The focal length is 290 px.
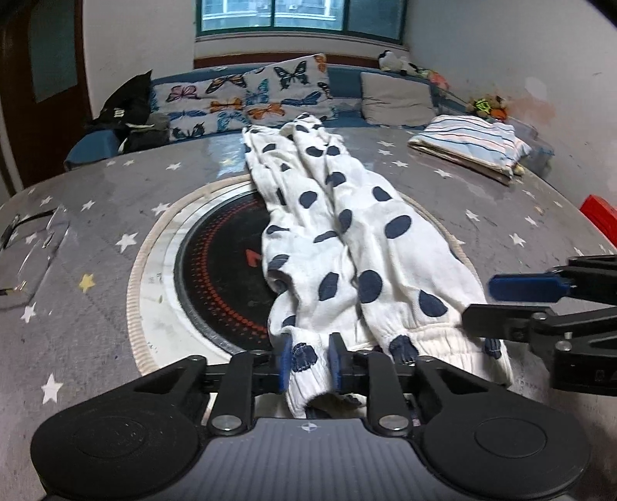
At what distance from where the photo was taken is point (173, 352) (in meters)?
0.17

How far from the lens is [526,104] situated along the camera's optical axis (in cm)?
128.2

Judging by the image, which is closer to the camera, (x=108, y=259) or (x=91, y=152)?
(x=108, y=259)

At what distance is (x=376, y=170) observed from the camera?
37.5 centimetres

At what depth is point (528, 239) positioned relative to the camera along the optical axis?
0.956 feet

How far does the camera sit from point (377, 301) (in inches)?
6.85

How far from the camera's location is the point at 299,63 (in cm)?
145.7

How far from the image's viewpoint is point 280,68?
1445 millimetres

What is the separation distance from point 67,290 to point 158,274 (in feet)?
0.33

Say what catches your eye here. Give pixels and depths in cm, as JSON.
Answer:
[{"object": "star-patterned table", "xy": [96, 308], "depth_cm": 18.3}, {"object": "round black hotplate", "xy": [224, 270], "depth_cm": 22.8}]

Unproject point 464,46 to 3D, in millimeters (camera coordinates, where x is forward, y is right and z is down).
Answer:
(1538, 1250, -1831)

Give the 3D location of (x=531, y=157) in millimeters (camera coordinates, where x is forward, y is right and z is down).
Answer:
(1248, 1323, -679)

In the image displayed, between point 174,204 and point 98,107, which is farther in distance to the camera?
point 98,107

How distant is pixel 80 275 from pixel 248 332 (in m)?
0.18

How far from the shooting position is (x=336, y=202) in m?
0.25

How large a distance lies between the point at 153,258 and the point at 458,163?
0.49 metres

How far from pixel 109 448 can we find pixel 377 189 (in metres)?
0.26

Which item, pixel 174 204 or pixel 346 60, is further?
pixel 346 60
